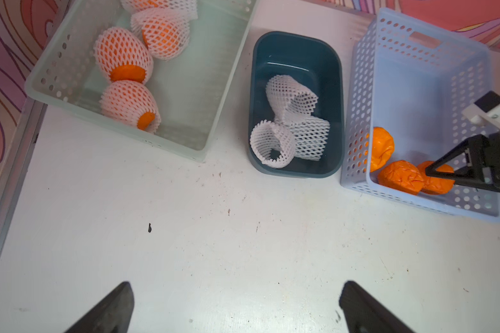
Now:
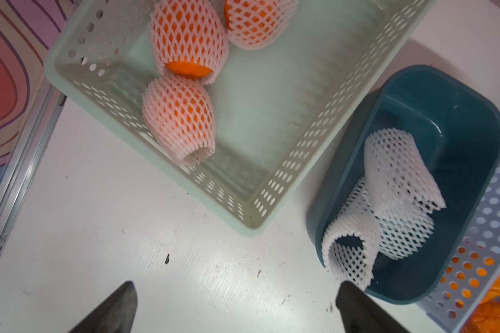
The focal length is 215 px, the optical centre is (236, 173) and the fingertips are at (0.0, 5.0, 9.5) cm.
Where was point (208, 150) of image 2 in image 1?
[156, 118]
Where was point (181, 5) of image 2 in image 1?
[112, 34]
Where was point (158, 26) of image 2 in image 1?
[100, 50]
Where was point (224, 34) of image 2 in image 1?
[145, 48]
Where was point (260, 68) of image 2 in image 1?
[179, 70]
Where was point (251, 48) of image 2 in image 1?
[168, 56]
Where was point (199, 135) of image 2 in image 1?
[144, 104]
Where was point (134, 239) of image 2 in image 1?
[117, 221]
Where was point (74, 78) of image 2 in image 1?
[49, 93]
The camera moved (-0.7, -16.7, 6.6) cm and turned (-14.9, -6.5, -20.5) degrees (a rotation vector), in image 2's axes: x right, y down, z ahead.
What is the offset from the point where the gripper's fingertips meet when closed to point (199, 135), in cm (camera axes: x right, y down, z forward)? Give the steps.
Same point in image 1: (144, 104)
Lens distortion: small
With the camera's turn undone = (144, 104) rotated by (14.9, 6.5, 20.5) degrees = (203, 12)
Disparity in y = 12 - 135 = -123 px
Pixels from centre = 12 - 173 = -161 px
Depth = (focal length · move down - pixels from centre · move ahead) / disparity = (215 · (-16.7) - (-161) · 6.6) / (-123) = (-3590.5 - (-1062.6)) / (-123) = -2527.9 / (-123) = 20.6 cm
Right of the camera ≈ -3.5 cm
Down from the camera ≈ -3.4 cm
From the fingertips = (right, down, depth) - fingertips = (-3.5, -3.4, 20.6) - (0.0, 5.0, 9.5) = (-3.5, -8.4, 11.1) cm
If I closed now, would that point be between the fingertips? no
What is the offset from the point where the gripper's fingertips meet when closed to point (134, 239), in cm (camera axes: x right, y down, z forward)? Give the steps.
Same point in image 1: (117, 221)
Lens distortion: small
With the camera's turn undone = (117, 221) rotated by (14.9, 6.5, 20.5) degrees = (148, 126)
Disparity in y = 126 - 239 = -113 px
Pixels from centre = 126 - 173 = -47 px
Depth = (focal length · move down - pixels from centre · move ahead) / disparity = (215 · (-16.7) - (-47) · 6.6) / (-113) = (-3590.5 - (-310.2)) / (-113) = -3280.3 / (-113) = 29.0 cm
Right of the camera ≈ -13.7 cm
Down from the camera ≈ 8.3 cm
From the fingertips = (right, down, depth) - fingertips = (-13.7, 8.3, 29.0) - (0.0, 5.0, 9.5) = (-13.7, 3.3, 19.5) cm
If I closed now, would that point be between the fingertips? no
